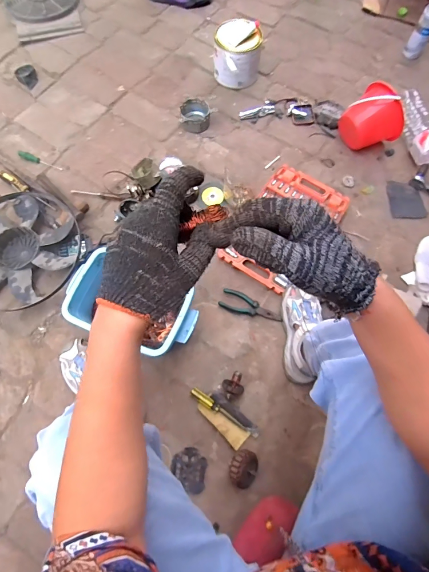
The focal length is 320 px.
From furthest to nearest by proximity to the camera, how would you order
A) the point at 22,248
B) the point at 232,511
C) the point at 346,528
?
the point at 22,248, the point at 232,511, the point at 346,528

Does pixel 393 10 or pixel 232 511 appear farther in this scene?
pixel 393 10

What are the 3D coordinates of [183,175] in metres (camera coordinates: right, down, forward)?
(-0.027, -0.098, 0.284)

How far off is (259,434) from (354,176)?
840mm

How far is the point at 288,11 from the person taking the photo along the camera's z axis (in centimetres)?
129.9

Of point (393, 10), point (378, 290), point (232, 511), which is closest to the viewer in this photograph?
point (378, 290)

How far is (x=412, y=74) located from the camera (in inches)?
47.84

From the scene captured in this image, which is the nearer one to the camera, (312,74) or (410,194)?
(410,194)

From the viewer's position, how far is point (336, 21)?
1.269 meters

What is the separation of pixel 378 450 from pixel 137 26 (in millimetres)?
1585

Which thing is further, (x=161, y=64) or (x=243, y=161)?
(x=161, y=64)

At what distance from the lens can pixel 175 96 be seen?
1181 mm

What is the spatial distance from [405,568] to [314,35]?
158.1 centimetres

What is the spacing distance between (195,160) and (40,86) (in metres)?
0.655

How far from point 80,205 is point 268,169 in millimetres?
590

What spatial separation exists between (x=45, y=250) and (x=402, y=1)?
166.9cm

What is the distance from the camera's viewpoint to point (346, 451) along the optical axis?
40.9 cm

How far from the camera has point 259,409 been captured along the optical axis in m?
0.818

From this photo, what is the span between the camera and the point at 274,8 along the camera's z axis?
51.21 inches

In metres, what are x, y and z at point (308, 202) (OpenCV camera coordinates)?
(0.077, -0.069, 0.266)

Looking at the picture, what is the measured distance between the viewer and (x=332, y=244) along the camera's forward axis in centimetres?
26.0

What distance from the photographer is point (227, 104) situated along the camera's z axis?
113.8cm

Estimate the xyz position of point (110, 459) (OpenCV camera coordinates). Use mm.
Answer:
(-89, 149, 276)
